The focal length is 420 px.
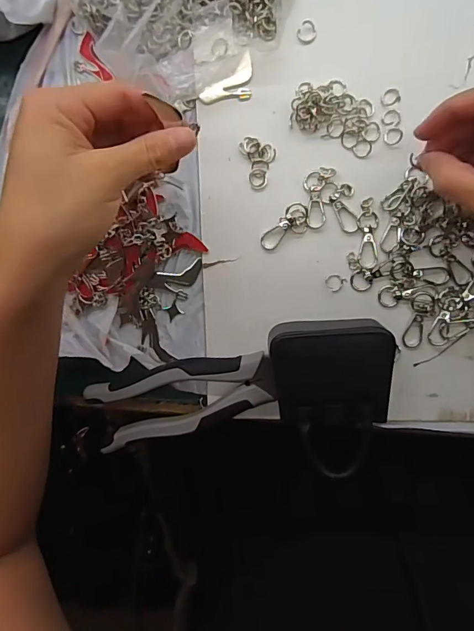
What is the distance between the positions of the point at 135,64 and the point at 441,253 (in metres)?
0.24

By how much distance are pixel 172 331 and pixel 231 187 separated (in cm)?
11.7

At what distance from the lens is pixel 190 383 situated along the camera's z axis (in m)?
0.33

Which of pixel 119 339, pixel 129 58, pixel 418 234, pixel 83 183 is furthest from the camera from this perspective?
pixel 119 339

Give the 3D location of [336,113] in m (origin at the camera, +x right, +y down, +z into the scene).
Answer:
(0.069, -0.140, 0.293)

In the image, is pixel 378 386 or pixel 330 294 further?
pixel 330 294

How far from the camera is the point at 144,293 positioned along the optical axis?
32.1 centimetres

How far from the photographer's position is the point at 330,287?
305 mm

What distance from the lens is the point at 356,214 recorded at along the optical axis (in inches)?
11.71

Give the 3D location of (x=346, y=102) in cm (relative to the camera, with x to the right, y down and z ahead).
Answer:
(7.5, -14.7, 29.2)

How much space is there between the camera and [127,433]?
1.028 feet

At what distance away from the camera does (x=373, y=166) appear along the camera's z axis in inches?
11.61

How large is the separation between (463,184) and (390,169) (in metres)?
0.08

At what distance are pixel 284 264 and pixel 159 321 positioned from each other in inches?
4.11

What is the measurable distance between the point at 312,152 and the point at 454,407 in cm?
20.8

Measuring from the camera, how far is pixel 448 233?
0.29 m

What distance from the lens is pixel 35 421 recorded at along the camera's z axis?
0.27m

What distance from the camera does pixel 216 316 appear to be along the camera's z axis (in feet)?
1.05

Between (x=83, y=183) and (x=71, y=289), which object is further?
(x=71, y=289)

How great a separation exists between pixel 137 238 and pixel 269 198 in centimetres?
10.1

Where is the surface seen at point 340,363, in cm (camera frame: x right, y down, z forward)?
(6.5, 3.0, 26.7)

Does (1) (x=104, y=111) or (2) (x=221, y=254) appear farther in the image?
(2) (x=221, y=254)

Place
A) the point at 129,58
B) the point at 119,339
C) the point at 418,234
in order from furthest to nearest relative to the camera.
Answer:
1. the point at 119,339
2. the point at 418,234
3. the point at 129,58
